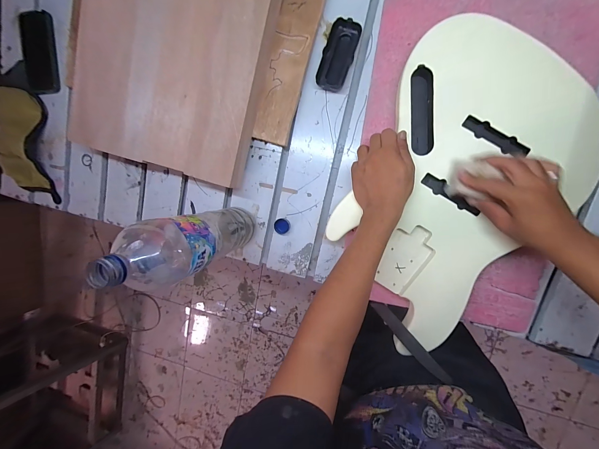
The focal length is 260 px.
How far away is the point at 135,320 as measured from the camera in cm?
161.6

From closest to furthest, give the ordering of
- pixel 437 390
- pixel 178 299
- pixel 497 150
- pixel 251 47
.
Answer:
pixel 437 390 → pixel 497 150 → pixel 251 47 → pixel 178 299

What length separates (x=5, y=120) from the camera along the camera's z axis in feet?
1.886

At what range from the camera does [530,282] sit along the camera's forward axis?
17.58 inches

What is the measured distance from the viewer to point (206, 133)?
466 millimetres

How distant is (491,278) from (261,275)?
3.674 ft

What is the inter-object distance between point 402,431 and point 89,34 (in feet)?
2.519

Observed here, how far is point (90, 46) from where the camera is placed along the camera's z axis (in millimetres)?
464

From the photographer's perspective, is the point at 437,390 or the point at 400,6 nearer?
the point at 437,390

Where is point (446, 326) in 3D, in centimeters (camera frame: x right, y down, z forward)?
(25.3, 17.5, 44.6)

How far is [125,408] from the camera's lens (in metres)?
1.673

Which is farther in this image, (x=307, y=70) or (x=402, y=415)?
(x=307, y=70)

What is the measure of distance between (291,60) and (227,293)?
4.196 feet

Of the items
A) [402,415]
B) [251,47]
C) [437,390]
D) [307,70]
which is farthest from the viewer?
[307,70]

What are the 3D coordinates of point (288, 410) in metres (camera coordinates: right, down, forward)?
(-0.011, 0.183, 0.254)

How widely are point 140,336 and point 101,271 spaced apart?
1.732m

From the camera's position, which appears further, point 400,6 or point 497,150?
point 400,6

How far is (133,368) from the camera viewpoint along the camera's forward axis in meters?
1.672

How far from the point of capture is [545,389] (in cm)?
120.1

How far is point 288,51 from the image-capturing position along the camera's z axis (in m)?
0.465

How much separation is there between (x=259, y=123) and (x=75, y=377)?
75.01 inches

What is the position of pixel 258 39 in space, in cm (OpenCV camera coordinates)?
(-6.7, -30.5, 42.7)

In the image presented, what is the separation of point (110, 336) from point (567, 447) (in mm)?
2490
